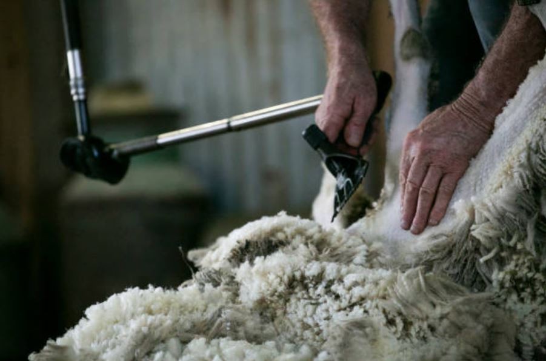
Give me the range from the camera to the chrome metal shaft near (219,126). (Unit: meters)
1.56 m

